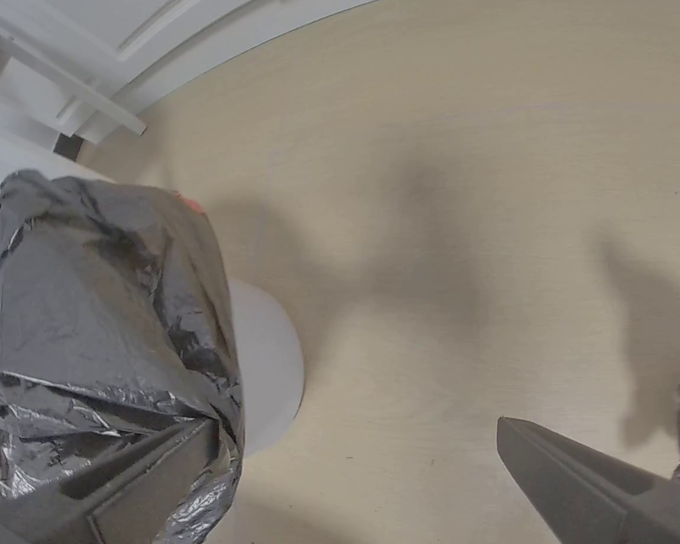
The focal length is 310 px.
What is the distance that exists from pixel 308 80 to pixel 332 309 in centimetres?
31.5

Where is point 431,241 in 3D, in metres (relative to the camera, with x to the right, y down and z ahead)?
(0.079, -0.026, 0.257)

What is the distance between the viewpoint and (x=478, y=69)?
10.70 inches

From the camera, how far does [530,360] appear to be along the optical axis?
201 mm

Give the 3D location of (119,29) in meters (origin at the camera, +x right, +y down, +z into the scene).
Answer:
(-0.403, -0.436, 0.390)

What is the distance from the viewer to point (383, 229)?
28.1 cm

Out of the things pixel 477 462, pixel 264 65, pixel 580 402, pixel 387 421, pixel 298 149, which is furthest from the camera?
pixel 264 65

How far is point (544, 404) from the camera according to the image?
0.189 meters

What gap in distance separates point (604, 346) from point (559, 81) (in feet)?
0.820

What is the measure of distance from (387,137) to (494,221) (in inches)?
5.60

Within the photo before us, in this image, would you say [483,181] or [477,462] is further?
[483,181]

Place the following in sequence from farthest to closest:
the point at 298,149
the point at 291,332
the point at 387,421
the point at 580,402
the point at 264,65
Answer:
the point at 264,65 → the point at 298,149 → the point at 291,332 → the point at 387,421 → the point at 580,402

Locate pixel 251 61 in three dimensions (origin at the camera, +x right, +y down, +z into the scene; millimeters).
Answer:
(-158, -370, 466)

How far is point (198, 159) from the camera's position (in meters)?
0.452

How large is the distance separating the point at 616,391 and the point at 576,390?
32 millimetres

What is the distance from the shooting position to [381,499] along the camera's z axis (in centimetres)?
22.5

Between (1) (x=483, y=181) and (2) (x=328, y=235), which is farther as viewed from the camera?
(2) (x=328, y=235)

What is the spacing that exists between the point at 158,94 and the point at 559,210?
0.791 metres

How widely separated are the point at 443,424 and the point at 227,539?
0.981 ft

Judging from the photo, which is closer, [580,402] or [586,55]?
[580,402]

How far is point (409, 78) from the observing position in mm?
307

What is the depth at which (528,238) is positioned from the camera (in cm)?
22.0

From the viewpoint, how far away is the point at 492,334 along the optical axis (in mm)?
219
